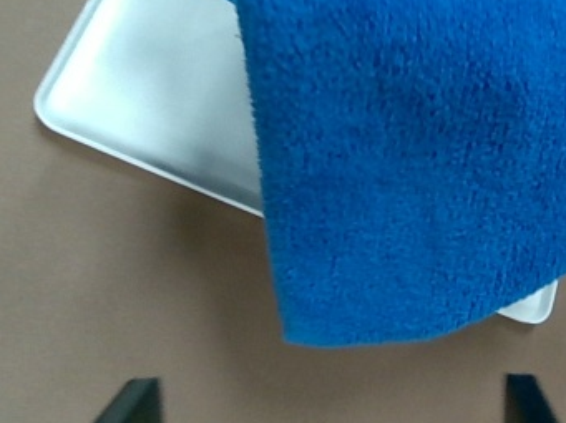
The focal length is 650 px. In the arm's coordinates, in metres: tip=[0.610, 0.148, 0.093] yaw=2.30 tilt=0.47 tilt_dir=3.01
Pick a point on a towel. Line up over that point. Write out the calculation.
Towel: pixel (475, 115)
Where the gripper would land: (260, 358)
Offset right in the image ≈ 0.025 m
Offset up in the image ≈ 0.067 m
Image right, in the arm's axes = (cos(yaw), sin(yaw)) = (cos(2.30), sin(2.30)) = (-0.666, 0.746)
Image up, in the arm's axes = (-sin(yaw), cos(yaw)) = (-0.746, -0.666)
Move = offset right × image right + offset up × image up = 0.025 × (-0.666, 0.746) + 0.067 × (-0.746, -0.666) = (-0.067, -0.026) m
Target = tip + move = (0.610, 0.148) + (-0.067, -0.026) = (0.543, 0.122) m
Length of the move = √((-0.067)² + (-0.026)²) = 0.072 m
Lined up before moving (within 0.02 m)? 0.072 ≥ 0.02, so no
